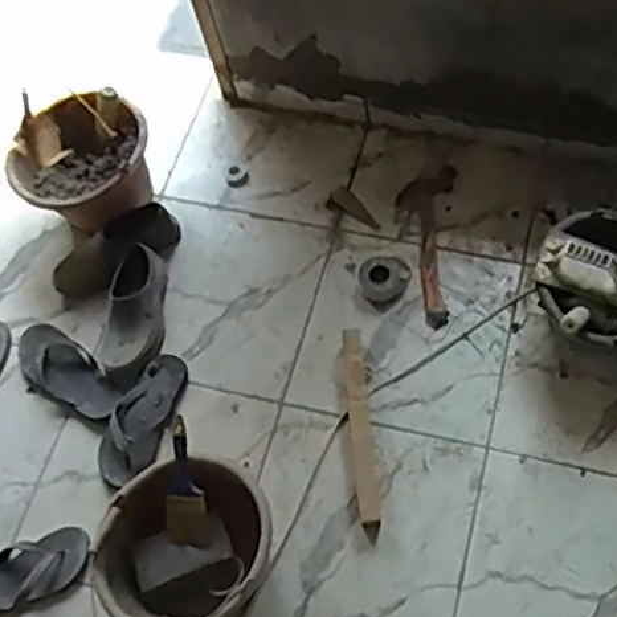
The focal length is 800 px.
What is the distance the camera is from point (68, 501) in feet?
5.131

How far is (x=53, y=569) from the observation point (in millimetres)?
1475

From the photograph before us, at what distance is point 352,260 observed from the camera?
5.562ft

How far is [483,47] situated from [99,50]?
1032 millimetres

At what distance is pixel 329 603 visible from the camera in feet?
4.548

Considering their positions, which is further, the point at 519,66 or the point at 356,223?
the point at 356,223

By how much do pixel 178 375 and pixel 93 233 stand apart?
0.342m

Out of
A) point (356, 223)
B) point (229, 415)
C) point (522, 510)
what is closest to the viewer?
point (522, 510)

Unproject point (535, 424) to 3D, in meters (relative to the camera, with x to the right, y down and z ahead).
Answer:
(0.428, 0.219, 1.476)

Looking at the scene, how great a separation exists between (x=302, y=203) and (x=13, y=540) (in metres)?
0.879

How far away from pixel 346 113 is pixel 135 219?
53.1cm

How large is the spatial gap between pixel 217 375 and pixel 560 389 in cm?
67.0

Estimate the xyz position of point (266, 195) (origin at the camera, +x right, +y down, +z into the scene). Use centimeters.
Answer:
(-8.9, -25.1, 181.0)

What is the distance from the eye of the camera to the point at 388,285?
163.4cm

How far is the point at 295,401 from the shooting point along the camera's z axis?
156.9cm

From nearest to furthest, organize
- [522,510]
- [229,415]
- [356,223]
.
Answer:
1. [522,510]
2. [229,415]
3. [356,223]

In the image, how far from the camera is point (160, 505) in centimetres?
134.0

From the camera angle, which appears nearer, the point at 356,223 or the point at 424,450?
the point at 424,450

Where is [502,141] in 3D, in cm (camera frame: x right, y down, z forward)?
(43.2, -37.3, 176.0)

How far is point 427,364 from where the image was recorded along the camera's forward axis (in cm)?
156.8

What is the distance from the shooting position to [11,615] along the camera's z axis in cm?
146.3

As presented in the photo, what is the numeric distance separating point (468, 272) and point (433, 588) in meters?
0.637

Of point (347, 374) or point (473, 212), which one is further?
point (473, 212)
